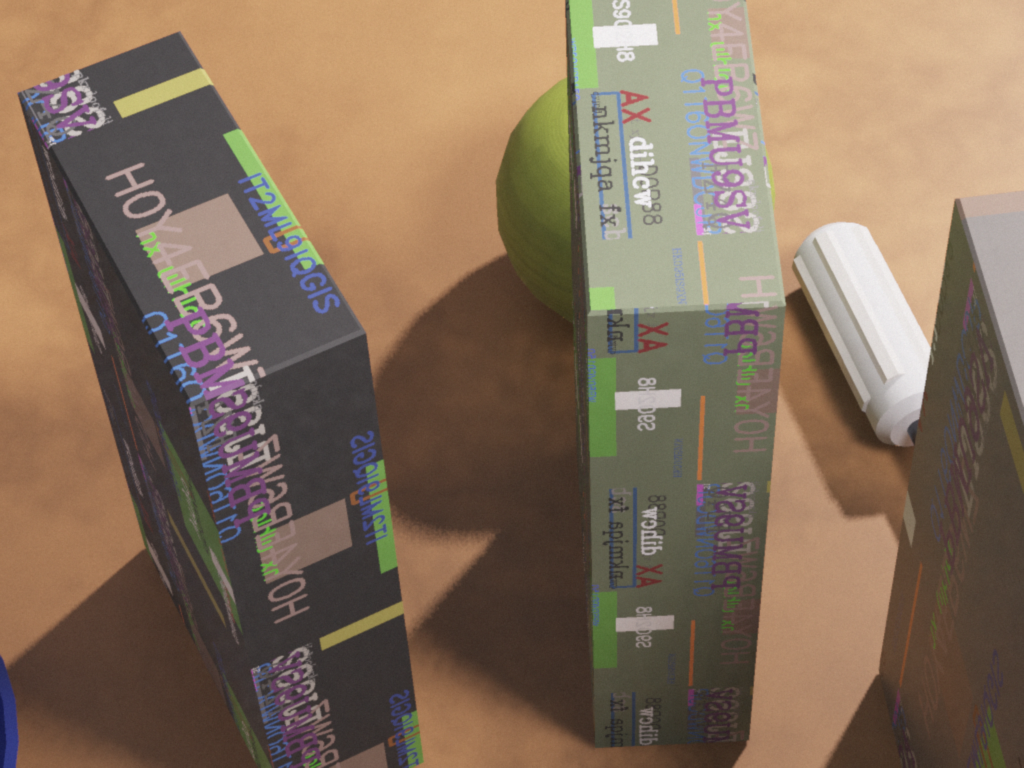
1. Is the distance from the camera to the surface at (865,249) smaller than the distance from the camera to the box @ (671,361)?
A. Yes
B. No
B. No
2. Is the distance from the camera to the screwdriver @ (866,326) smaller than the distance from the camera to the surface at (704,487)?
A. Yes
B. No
B. No
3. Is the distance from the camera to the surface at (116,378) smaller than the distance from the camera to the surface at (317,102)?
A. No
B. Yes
B. Yes
